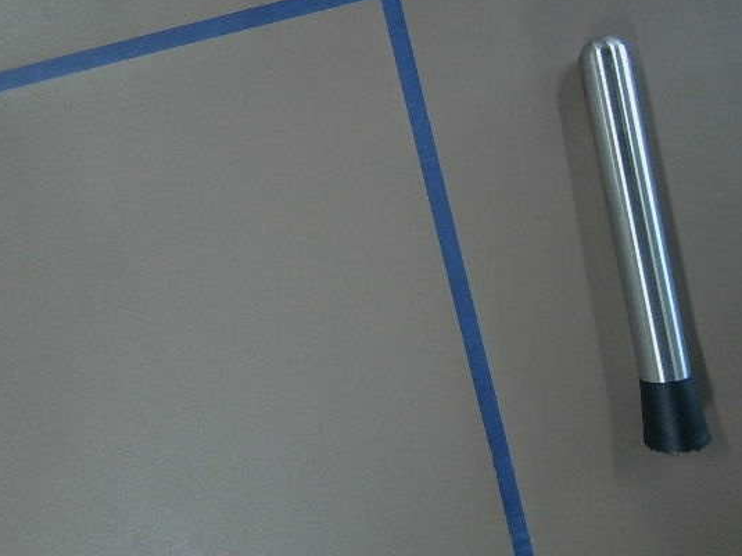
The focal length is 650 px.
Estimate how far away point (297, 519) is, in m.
0.349
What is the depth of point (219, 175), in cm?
34.0
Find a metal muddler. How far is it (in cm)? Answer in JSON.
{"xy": [674, 420], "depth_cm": 32.4}
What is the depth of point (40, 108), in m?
0.339
